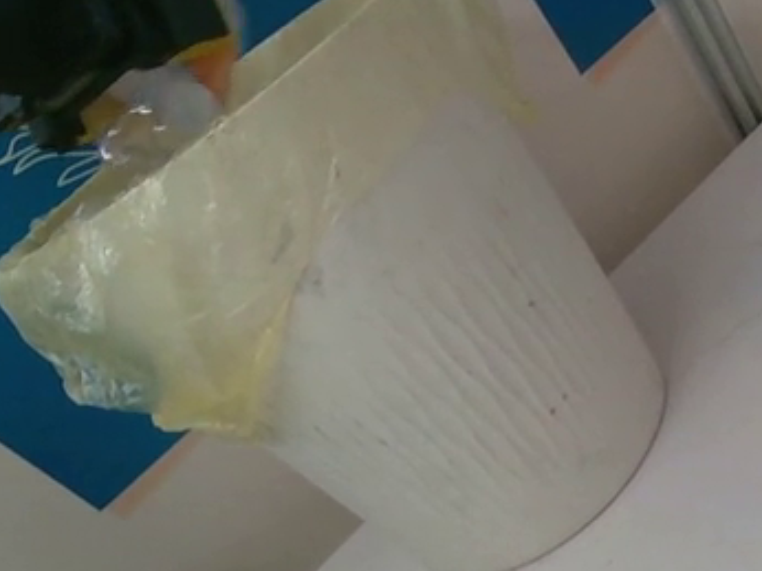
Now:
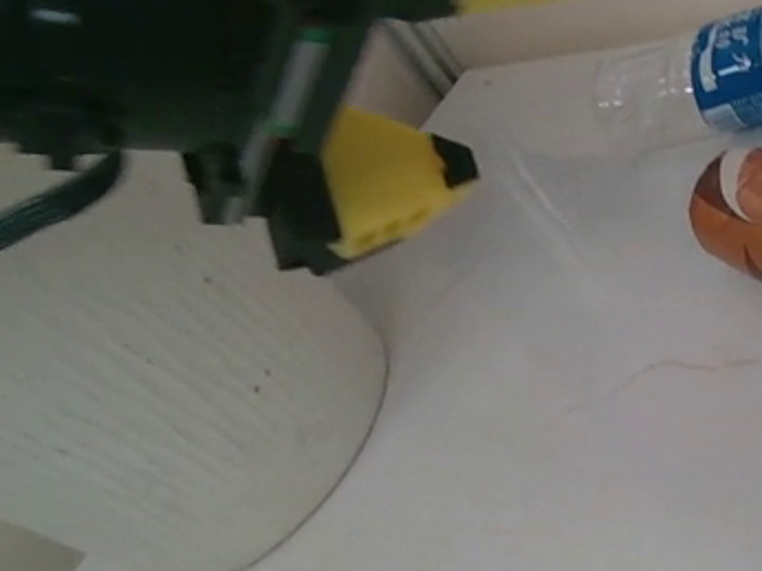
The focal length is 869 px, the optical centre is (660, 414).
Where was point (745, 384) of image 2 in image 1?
out of view
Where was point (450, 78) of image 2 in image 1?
[756, 116]
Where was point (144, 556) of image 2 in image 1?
[423, 544]
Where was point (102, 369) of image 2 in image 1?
[430, 375]
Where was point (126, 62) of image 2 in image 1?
moved
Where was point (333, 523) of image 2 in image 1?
[594, 549]
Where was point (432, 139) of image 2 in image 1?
moved
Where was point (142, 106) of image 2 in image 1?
moved
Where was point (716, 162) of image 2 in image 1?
out of view
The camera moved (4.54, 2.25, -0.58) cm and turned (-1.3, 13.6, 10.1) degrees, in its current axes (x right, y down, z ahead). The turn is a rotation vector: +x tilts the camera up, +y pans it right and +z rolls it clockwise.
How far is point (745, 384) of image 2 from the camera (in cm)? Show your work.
In image 1: out of view, so can't triangulate
Estimated depth ≈ 41.7 cm
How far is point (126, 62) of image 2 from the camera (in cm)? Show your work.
In image 1: it moved, so can't triangulate
Estimated depth ≈ 19.1 cm
